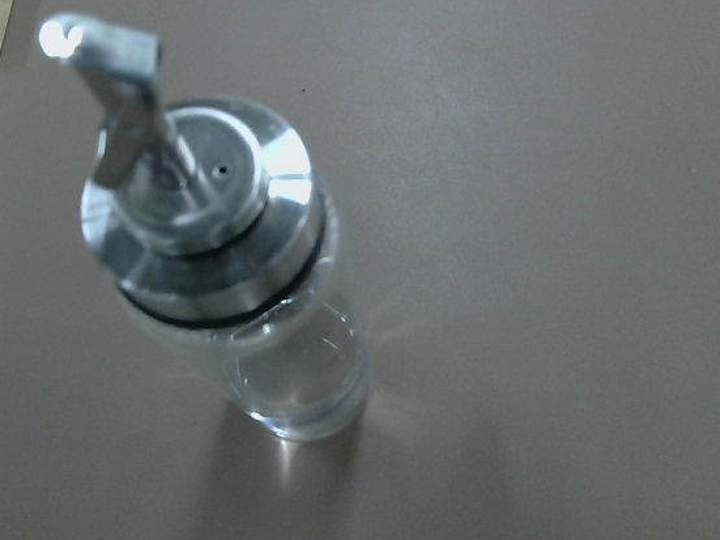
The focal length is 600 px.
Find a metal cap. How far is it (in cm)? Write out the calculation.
Location: (204, 215)
Opposite edges: (90, 179), (296, 133)
Span in the image = √((296 − 90)² + (179 − 133)²) = 211 px
True span ≈ 4.5 cm
Depth = focal length × true span / span in the image = 600 × 4.5 / 211 = 12.8 cm
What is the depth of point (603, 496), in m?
0.239
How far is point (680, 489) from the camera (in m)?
0.237
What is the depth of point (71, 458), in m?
0.269
